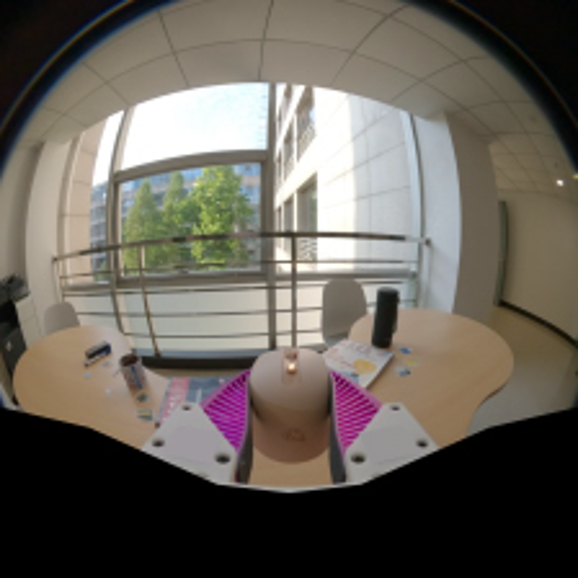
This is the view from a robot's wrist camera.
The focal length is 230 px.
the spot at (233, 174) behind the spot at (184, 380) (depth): 112 centimeters
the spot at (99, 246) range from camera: 150 centimeters
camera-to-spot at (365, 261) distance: 196 centimeters
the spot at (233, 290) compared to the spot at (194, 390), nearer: the spot at (194, 390)
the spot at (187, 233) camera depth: 173 centimeters
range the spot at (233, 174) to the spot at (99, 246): 144 centimeters
